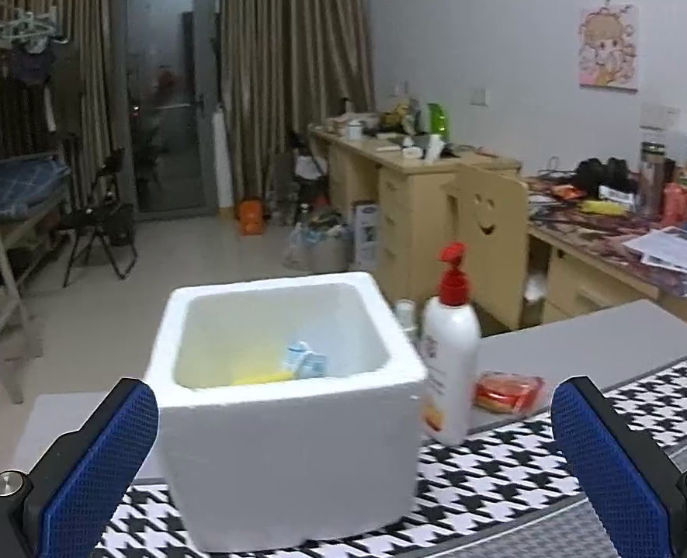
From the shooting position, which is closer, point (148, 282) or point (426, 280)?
point (426, 280)

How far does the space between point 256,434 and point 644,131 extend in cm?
154.7

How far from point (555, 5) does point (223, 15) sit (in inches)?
103.34

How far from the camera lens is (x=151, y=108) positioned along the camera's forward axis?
3472mm

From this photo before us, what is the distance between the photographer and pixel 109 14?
2968mm

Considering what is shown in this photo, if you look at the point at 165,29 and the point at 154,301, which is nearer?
the point at 154,301

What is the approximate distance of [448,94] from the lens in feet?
8.328

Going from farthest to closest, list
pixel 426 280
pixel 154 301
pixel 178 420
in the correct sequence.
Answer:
pixel 154 301, pixel 426 280, pixel 178 420

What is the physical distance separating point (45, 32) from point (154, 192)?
1.735 m

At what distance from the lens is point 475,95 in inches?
88.94

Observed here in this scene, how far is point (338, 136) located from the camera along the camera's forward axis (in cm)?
286.9

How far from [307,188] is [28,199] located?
1.898m

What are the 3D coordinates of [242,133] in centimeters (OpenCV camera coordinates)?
(-78.9, -112.3, 353.6)

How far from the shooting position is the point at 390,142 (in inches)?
99.02

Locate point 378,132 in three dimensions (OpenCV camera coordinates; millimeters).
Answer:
(220, -922, 2913)

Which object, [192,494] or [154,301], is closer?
[192,494]

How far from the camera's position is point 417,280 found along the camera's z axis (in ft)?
6.650

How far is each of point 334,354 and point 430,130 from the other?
2470mm

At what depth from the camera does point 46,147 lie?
310.3 centimetres

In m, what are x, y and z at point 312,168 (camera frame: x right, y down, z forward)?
(-0.212, -0.748, 3.175)

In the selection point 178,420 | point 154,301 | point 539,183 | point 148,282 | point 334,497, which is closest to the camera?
point 178,420

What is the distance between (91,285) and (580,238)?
2604 millimetres

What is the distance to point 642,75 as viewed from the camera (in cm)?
123.0
